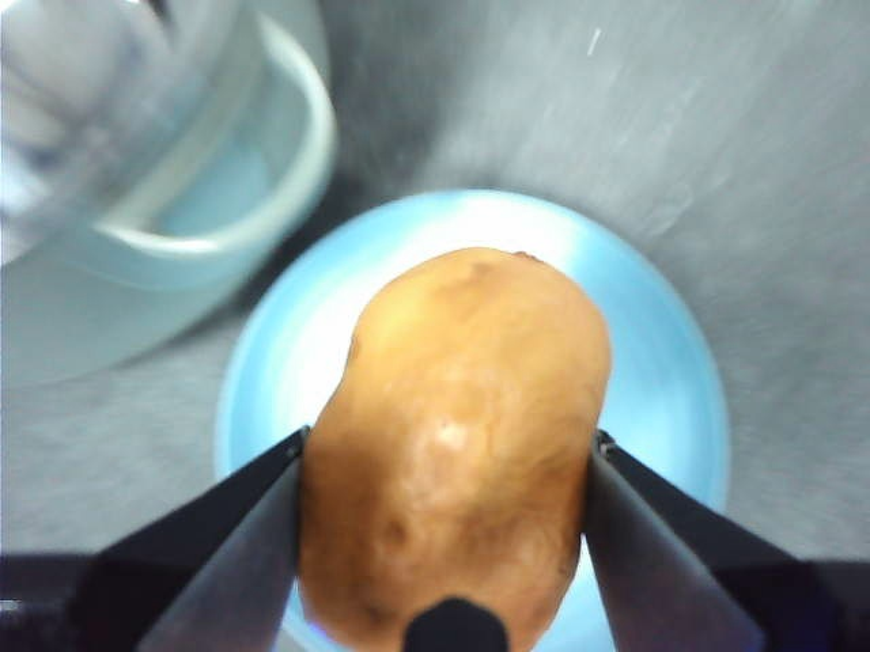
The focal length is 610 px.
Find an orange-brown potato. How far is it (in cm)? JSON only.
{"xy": [445, 458], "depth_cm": 9.2}
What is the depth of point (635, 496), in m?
0.099
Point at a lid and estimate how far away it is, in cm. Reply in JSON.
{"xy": [106, 78], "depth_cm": 15.1}
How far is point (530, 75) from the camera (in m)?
0.294
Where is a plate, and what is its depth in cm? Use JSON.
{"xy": [662, 413], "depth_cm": 26.7}
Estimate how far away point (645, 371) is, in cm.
27.0
